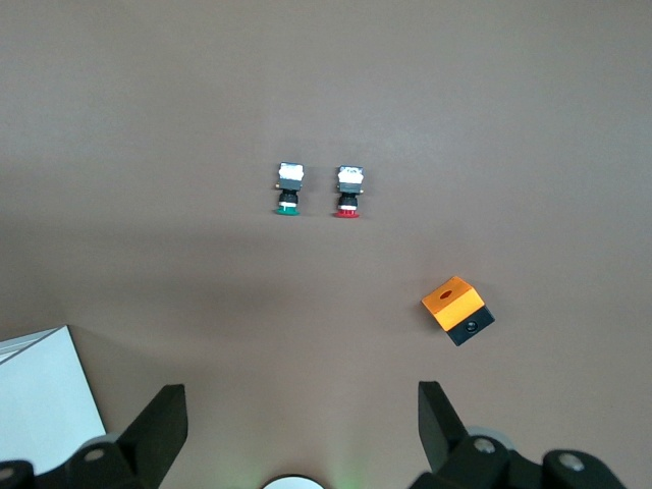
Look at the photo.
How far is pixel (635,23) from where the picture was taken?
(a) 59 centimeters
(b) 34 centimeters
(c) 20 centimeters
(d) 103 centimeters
a
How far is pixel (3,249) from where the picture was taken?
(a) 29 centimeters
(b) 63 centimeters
b
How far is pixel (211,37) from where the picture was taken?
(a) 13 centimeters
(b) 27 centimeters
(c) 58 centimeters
c
